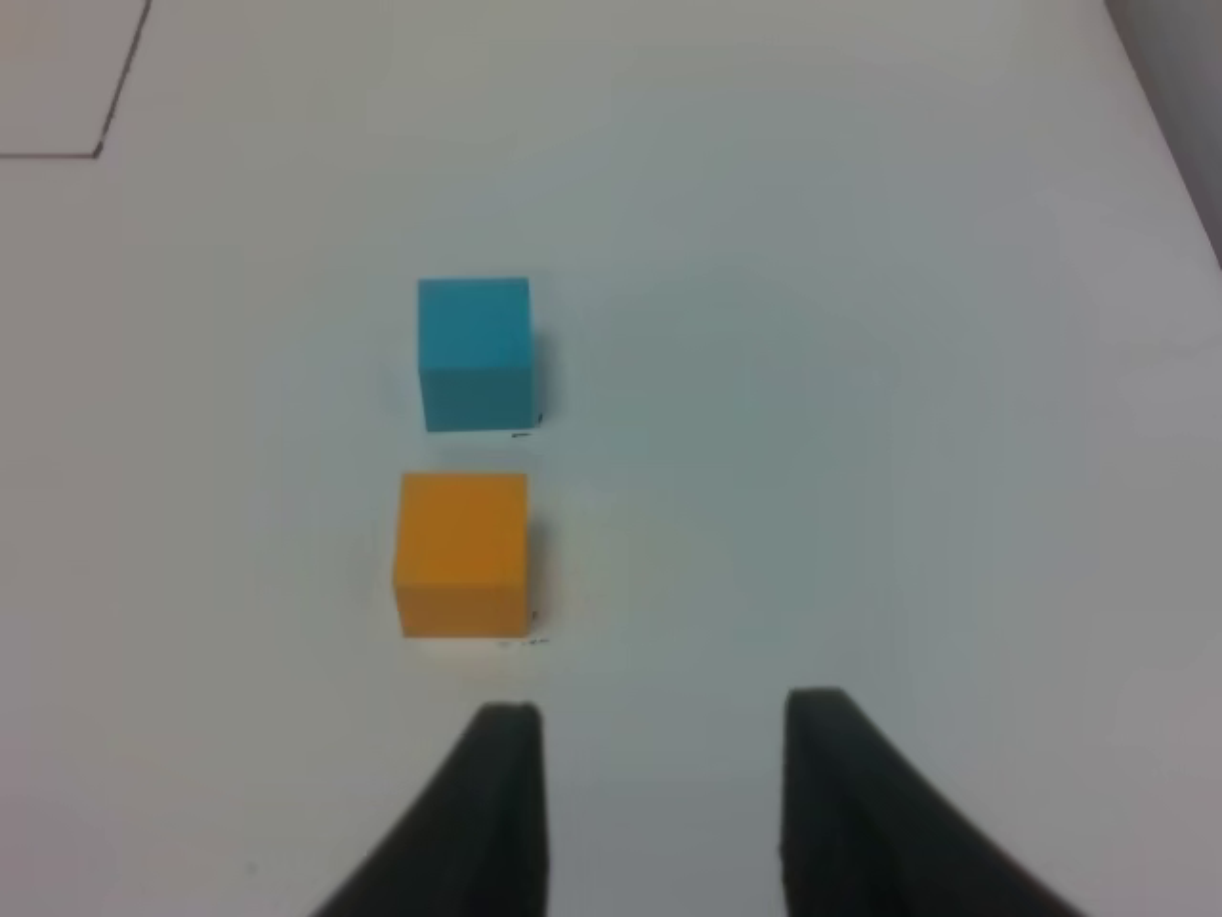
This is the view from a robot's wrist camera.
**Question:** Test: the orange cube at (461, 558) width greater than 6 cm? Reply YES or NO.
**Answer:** NO

